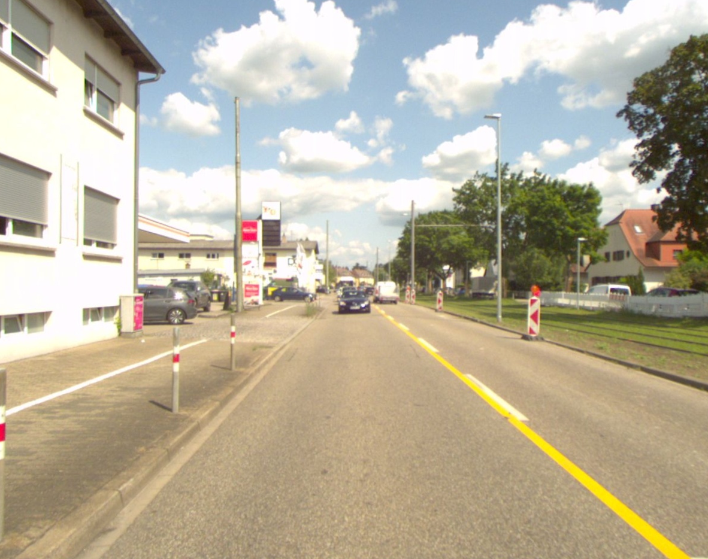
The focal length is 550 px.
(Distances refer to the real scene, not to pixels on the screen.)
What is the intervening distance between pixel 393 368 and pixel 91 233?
25.0ft

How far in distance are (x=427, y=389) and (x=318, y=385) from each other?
5.89 ft

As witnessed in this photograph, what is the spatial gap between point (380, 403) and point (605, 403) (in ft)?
10.5

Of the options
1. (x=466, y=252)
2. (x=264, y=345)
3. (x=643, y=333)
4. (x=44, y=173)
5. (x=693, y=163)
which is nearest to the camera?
(x=44, y=173)

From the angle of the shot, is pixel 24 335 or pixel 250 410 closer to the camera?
pixel 250 410

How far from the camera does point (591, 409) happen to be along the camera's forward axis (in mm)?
7311

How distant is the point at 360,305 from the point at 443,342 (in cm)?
1456

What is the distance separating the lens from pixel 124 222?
14.2 m

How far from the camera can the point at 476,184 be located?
186 feet

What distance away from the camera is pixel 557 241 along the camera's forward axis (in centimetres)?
3813

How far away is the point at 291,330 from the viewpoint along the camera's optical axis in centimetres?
1972

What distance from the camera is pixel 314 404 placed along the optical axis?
7650 millimetres

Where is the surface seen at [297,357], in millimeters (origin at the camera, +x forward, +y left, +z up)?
(12366, 1290, -1792)

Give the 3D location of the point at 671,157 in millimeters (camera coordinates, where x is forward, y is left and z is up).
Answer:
(23255, -13475, 5133)

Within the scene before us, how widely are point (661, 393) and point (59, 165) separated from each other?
466 inches

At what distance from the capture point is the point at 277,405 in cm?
759

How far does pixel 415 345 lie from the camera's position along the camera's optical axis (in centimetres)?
1439

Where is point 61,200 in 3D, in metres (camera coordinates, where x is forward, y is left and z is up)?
(11.15, 5.96, 1.59)

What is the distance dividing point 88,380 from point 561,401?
7289 millimetres

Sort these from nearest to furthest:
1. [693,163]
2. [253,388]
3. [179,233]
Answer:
[253,388] < [693,163] < [179,233]

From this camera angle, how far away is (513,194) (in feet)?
177

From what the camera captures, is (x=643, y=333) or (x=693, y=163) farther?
(x=693, y=163)
